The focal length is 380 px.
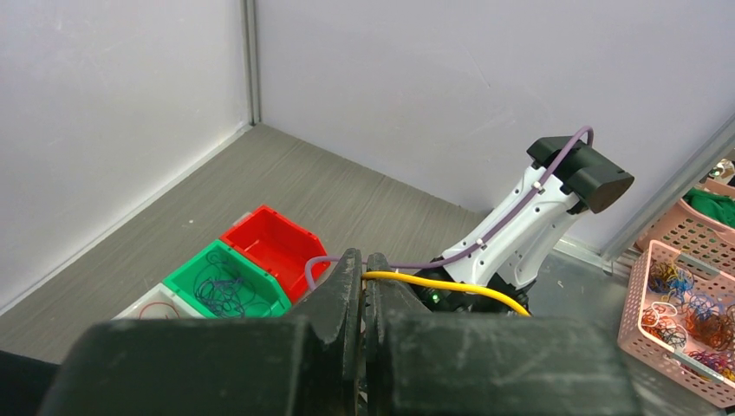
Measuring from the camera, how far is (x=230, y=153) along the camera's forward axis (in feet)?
3.236

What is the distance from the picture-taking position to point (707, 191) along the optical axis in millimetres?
945

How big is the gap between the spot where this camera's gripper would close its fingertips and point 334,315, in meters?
0.068

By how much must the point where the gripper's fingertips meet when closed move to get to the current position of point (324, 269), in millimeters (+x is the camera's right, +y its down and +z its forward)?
(-83, 102, 603)

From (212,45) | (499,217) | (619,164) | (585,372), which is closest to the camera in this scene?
(585,372)

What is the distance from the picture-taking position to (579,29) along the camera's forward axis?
668mm

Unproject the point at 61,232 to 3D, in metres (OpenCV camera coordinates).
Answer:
(-0.567, 0.042, 0.689)

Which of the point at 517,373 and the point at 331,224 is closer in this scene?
the point at 517,373

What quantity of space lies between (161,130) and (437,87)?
0.616m

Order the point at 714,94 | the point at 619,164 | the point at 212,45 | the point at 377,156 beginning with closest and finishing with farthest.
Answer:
the point at 714,94
the point at 619,164
the point at 212,45
the point at 377,156

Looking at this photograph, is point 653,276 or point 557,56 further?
point 653,276

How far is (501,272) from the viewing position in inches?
24.65

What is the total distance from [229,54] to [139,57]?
0.256 metres

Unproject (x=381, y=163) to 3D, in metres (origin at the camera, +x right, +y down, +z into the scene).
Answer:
(0.040, -0.128, 1.021)

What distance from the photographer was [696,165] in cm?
71.3

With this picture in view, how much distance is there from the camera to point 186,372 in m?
0.031

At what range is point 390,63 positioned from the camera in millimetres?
850

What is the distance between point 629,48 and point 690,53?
0.089m

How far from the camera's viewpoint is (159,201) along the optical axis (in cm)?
83.7

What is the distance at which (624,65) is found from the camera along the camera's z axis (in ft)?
2.211

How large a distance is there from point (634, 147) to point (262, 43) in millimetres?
885

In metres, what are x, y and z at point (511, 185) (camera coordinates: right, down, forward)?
(0.354, -0.062, 0.915)

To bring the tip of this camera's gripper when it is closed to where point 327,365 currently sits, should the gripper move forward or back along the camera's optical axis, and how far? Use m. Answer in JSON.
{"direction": "back", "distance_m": 0.101}

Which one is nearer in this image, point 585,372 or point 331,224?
point 585,372

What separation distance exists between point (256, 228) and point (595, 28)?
29.09 inches

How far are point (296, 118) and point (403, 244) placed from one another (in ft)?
1.576

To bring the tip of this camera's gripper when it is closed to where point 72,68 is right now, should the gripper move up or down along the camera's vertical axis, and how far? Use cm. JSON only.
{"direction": "up", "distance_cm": 24.5}
